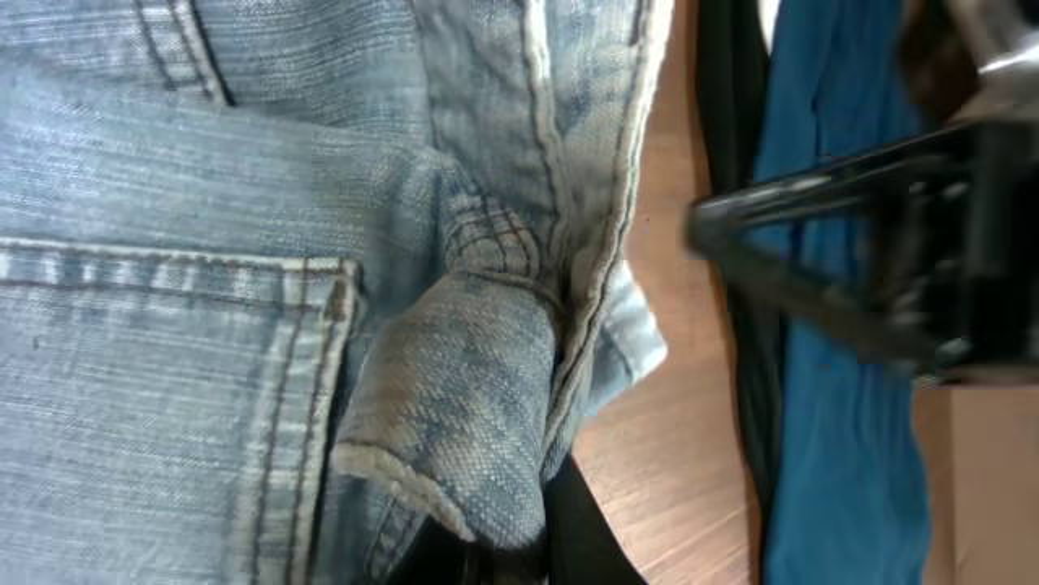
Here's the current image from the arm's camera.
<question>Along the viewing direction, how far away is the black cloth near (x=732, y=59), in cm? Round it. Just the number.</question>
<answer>34</answer>
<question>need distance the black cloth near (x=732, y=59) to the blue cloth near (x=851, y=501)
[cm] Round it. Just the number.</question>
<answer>38</answer>
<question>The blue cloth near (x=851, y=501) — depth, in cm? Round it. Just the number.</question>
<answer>45</answer>
